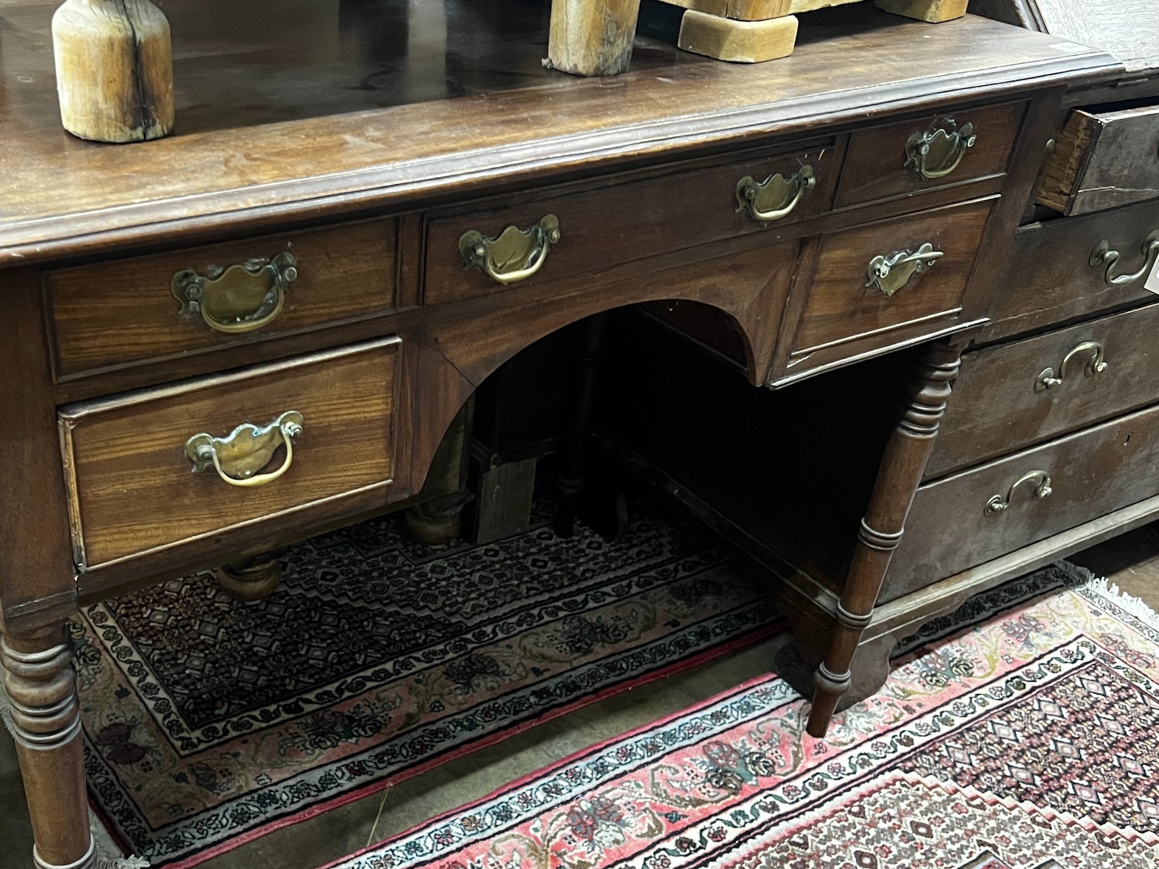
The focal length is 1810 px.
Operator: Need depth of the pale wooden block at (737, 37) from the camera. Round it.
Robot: 1.8 meters
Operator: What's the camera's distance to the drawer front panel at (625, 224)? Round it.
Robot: 1.7 meters
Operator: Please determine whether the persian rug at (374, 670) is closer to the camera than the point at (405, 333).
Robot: No
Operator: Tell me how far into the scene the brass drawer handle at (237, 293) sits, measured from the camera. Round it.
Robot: 1.5 meters
